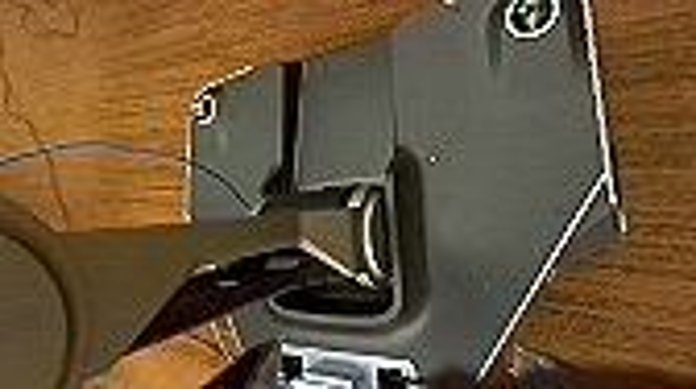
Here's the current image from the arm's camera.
Depth of pixel <586, 316> minus depth of pixel <474, 35>? By about 9.3 cm.
how far away is pixel <412, 345> from the camera in this shot Looks like 45.0 cm.
For this photo, is pixel <437, 262> or pixel <72, 333> closer to the camera? It looks like pixel <72, 333> is nearer.
